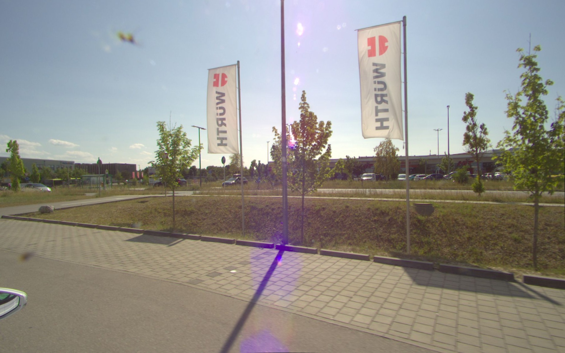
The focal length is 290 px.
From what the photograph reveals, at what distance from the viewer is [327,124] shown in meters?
10.3

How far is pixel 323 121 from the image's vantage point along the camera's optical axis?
9899 mm

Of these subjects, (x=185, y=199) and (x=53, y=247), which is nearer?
(x=53, y=247)

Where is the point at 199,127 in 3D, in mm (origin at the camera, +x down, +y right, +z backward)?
(-6095, -9751, -33721)

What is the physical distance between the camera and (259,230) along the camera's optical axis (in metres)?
14.0

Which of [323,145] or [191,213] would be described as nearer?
[323,145]

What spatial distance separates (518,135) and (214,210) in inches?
528

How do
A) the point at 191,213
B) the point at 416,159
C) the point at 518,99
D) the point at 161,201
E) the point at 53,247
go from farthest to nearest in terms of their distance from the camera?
the point at 416,159 > the point at 161,201 > the point at 191,213 > the point at 518,99 > the point at 53,247

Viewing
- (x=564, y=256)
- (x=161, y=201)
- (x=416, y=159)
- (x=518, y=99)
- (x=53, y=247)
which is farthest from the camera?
(x=416, y=159)

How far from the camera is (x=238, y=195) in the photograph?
714 inches

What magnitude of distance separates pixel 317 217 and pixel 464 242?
18.9 ft

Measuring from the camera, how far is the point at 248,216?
14.9m

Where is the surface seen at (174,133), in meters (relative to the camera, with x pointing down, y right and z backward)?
(-2.17, -5.05, -13.52)

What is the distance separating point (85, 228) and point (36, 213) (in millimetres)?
6004

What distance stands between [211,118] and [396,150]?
29.3m

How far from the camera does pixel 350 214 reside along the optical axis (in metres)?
12.7

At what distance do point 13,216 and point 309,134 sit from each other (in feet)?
41.5

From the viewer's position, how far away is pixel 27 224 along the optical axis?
411 inches

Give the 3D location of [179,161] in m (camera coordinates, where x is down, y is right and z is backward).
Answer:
(-0.99, -5.25, -14.64)

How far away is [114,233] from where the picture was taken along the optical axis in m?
8.59

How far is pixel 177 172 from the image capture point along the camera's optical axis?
43.7 feet

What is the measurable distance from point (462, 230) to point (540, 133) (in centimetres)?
411
